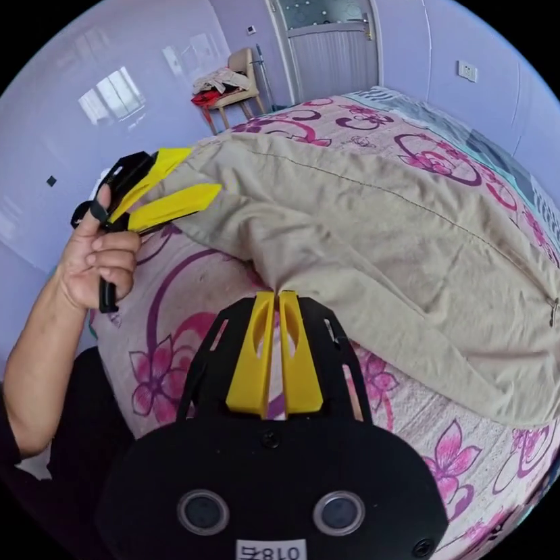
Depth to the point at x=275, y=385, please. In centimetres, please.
about 15.7cm
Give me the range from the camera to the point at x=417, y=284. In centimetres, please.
about 18.3cm
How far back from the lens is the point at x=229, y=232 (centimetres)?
about 23.4cm
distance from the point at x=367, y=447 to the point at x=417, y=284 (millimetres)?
about 200mm
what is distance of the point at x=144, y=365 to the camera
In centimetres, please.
about 17.7cm
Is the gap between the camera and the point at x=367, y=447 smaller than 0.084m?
yes
